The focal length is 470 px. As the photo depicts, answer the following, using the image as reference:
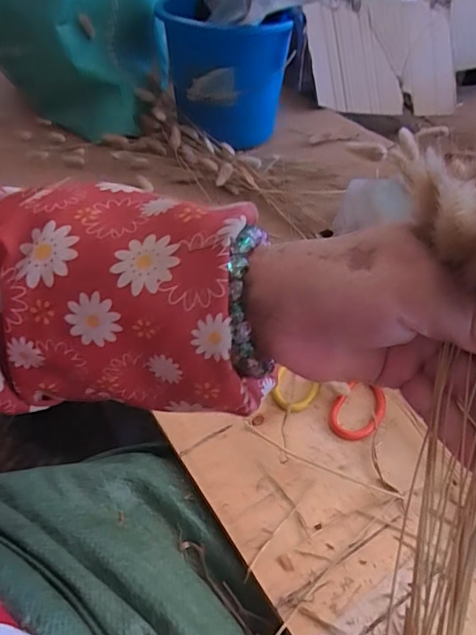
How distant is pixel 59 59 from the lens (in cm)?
71.9

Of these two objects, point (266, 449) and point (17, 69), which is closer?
point (266, 449)

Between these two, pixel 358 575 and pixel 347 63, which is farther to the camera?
pixel 347 63

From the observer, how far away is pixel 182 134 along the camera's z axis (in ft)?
2.546

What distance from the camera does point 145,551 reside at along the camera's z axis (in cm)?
35.8

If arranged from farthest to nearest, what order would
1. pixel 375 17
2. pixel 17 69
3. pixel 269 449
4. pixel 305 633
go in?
pixel 375 17 > pixel 17 69 > pixel 269 449 > pixel 305 633

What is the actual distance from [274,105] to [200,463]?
630 mm

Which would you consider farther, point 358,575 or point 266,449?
point 266,449

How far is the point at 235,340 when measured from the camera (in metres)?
0.197

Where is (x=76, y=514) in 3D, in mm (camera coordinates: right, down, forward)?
(-130, 159, 370)

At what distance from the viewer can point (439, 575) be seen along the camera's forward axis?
0.623ft

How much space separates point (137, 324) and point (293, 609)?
0.278m

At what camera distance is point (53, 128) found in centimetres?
78.6

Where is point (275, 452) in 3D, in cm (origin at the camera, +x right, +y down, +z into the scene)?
(3.5, 12.7, 43.7)

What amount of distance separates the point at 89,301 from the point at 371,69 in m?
1.120

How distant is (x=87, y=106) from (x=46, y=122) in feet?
0.241

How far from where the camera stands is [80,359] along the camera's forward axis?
0.690 feet

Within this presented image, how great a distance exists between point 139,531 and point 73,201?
0.276 m

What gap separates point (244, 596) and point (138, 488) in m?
0.127

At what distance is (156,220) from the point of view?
0.206 meters

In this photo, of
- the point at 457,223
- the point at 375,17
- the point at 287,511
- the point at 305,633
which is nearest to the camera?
the point at 457,223

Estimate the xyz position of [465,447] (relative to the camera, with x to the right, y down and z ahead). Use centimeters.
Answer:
(9.1, 5.2, 18.6)

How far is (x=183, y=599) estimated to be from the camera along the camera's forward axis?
13.03 inches
